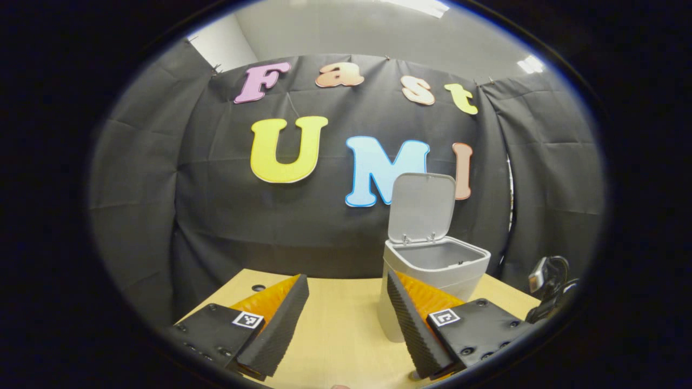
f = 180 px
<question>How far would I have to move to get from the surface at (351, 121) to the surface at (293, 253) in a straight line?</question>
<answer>65.5 cm</answer>
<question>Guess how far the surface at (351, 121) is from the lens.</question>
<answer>64.4 cm</answer>
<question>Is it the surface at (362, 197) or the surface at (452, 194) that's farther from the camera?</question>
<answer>the surface at (362, 197)</answer>
